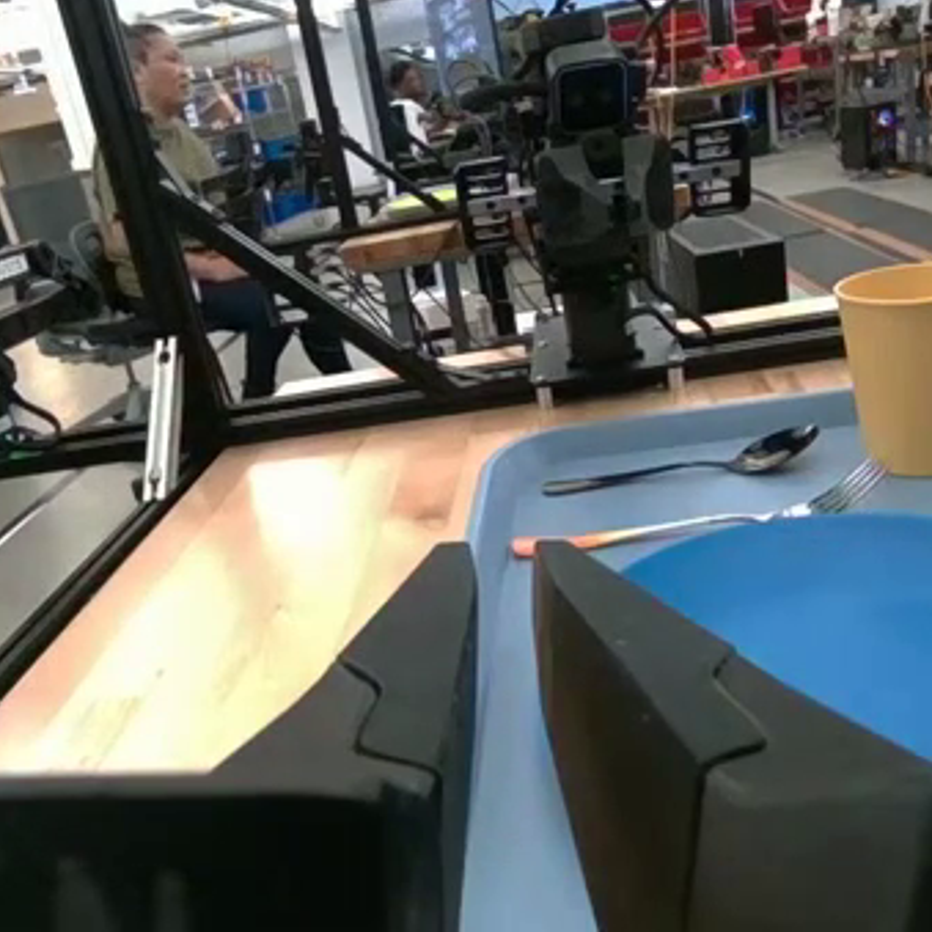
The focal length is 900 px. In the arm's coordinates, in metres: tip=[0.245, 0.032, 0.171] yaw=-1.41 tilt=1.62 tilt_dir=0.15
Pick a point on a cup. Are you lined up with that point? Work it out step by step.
Cup: at (916, 361)
Where the gripper would land if lowered straight down: below the picture
Offset right in the picture ≈ 0.230 m
Offset up in the picture ≈ 0.366 m
Picture right, in the arm's axes = (cos(yaw), sin(yaw)) = (cos(-1.41), sin(-1.41)) = (0.160, -0.987)
Picture up, in the arm's axes = (-sin(yaw), cos(yaw)) = (0.987, 0.160)
Move = offset right · picture right + offset up · picture up = 0.230 · (0.160, -0.987) + 0.366 · (0.987, 0.160) = (0.398, -0.168) m
New position = tip + move = (0.245, 0.032) + (0.398, -0.168) = (0.643, -0.136) m
Length of the move = √(0.398² + (-0.168)²) = 0.432 m
Lined up (within 0.02 m)? 0.432 ≥ 0.02, so no
